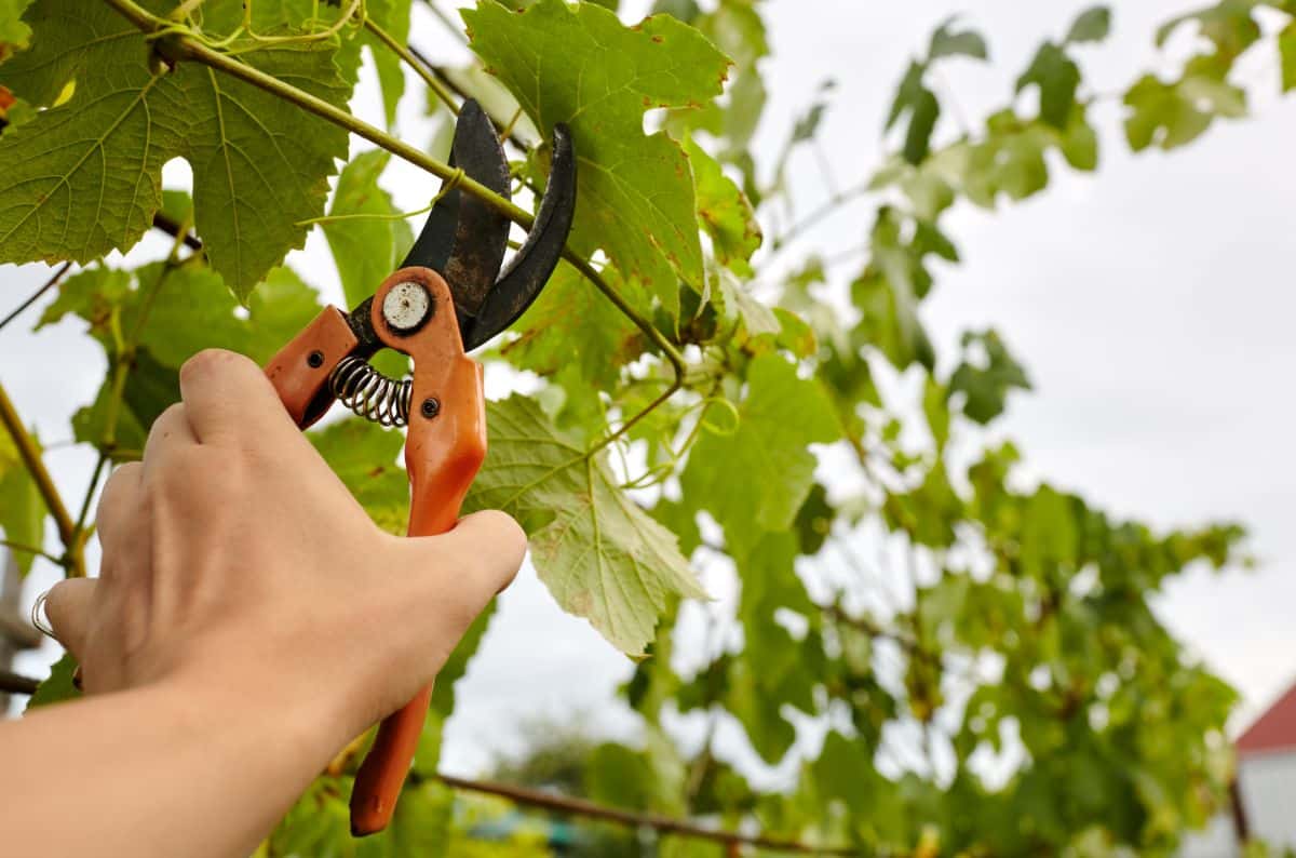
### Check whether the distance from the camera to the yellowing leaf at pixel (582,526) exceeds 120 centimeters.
No

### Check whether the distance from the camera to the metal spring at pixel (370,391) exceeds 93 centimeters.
No

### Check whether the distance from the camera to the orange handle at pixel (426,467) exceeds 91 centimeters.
No

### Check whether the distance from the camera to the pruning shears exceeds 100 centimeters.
No

